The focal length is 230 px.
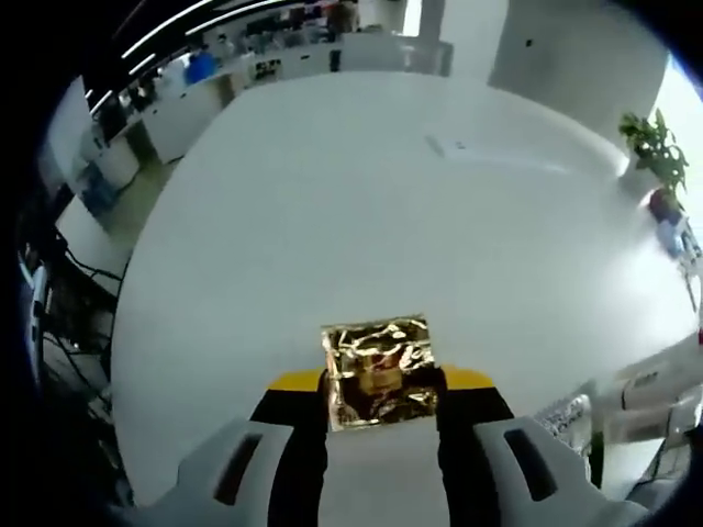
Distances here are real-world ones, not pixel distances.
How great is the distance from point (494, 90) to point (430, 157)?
724 millimetres

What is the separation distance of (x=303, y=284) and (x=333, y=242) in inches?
1.80

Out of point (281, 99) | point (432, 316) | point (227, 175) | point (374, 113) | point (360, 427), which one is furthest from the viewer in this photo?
point (281, 99)

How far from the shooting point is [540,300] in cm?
17.2

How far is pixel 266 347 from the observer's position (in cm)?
14.9

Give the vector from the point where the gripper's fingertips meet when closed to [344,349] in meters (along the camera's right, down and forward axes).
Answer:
(-0.014, -0.005, 0.002)

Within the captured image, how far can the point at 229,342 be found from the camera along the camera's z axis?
0.485 feet

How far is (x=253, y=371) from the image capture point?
13.9 cm

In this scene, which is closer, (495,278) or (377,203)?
(495,278)

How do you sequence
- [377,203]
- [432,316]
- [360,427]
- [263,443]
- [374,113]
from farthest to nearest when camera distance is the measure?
[374,113] > [377,203] > [432,316] > [360,427] > [263,443]

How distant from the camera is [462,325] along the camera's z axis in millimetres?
162

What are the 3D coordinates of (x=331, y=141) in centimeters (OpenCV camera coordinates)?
(-5.9, -17.9, 28.5)

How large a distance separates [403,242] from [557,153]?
0.480 meters

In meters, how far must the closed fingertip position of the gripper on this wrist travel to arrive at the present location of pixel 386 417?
0.035

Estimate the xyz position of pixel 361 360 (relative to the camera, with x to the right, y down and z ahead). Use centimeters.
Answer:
(-0.6, 5.1, 12.4)

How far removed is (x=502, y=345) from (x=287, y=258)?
188 millimetres

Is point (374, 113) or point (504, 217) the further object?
point (374, 113)

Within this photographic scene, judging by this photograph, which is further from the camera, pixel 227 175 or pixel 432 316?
pixel 227 175

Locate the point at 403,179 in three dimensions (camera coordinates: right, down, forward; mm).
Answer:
(33, -100, 242)

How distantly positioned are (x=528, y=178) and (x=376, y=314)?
303 mm

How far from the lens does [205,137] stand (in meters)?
0.328

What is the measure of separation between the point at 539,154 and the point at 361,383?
0.483 metres

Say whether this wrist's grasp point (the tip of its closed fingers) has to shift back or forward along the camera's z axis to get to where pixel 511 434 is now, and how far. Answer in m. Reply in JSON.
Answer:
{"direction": "back", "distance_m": 0.076}

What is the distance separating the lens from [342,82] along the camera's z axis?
0.462m

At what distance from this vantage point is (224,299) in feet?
0.542

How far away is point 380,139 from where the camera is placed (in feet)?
0.946

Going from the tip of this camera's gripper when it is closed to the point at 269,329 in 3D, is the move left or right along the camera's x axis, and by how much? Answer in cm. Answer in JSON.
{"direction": "left", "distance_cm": 7.4}
